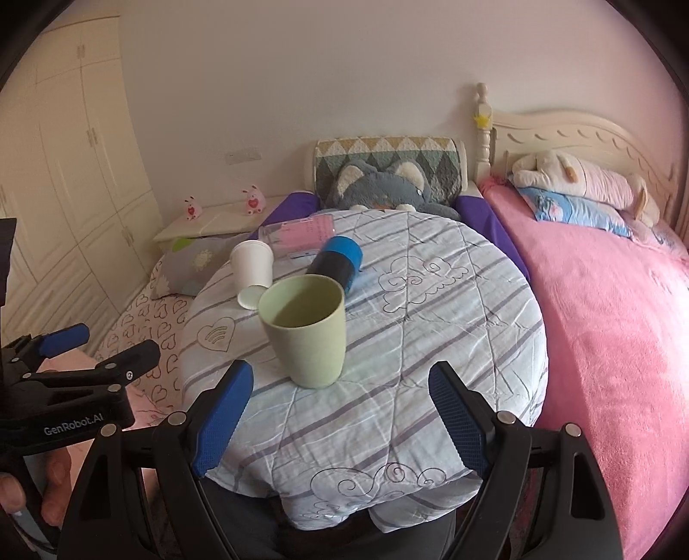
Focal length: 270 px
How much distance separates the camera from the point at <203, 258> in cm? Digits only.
113.3
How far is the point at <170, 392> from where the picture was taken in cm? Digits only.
75.3
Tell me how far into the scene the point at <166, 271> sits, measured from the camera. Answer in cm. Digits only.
117.8
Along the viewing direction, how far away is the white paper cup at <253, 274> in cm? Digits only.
35.8
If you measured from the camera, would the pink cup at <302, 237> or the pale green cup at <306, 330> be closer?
pale green cup
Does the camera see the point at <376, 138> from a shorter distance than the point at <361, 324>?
no
